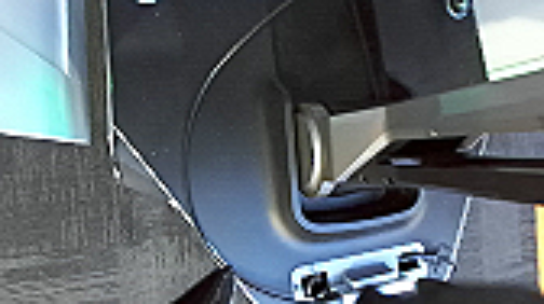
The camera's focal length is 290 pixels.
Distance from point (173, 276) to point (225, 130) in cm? The distance is about 46.4 cm.
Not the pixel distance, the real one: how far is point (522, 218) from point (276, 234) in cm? 110.9 cm
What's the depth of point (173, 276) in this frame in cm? The camera is 69.4 cm from point (173, 276).
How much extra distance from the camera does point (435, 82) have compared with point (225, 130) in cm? 11.1 cm more distance.
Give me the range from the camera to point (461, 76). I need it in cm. Its depth is about 53.1 cm.
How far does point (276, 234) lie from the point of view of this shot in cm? Depth: 40.4 cm.
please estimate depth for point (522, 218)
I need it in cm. It's 103.7 cm away.
